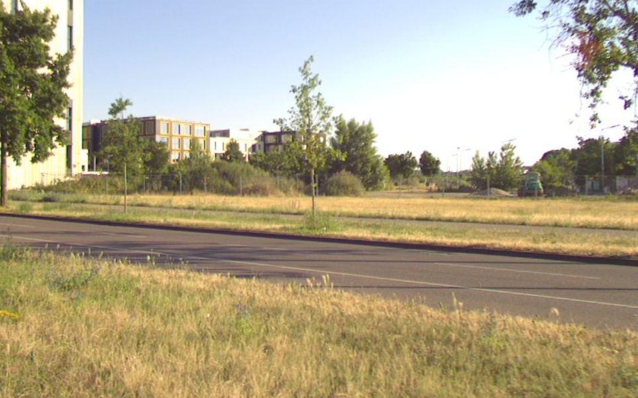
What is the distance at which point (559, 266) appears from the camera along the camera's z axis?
1379 centimetres

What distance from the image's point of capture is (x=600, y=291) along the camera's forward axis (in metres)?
9.90

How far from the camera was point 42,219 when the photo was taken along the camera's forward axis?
27196mm

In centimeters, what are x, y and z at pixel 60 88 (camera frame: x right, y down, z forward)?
(-1359, -563, 3345)

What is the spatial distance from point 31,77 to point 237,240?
62.4ft

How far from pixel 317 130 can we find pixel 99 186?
163 ft

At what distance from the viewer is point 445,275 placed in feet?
37.3

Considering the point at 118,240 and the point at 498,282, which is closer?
the point at 498,282

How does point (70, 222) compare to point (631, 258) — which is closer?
point (631, 258)

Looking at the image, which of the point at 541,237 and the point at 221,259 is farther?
the point at 541,237

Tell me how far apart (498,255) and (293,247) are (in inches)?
192

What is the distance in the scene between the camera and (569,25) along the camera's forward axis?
18157 millimetres

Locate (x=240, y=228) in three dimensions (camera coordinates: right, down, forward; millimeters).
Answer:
(-2591, 933, 21551)

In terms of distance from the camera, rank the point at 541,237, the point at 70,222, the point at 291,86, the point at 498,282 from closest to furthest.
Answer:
1. the point at 498,282
2. the point at 541,237
3. the point at 291,86
4. the point at 70,222

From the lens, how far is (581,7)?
16.5 metres

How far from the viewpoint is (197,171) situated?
65.3 metres

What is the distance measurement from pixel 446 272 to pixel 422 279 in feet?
3.92

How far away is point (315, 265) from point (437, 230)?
33.0 ft

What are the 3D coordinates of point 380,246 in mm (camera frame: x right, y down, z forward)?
(1541, 1189, 17653)

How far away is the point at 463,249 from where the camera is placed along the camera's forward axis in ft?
54.0

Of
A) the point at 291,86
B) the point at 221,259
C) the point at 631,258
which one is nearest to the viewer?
the point at 221,259

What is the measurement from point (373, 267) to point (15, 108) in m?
23.0

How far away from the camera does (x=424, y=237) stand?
17738 millimetres
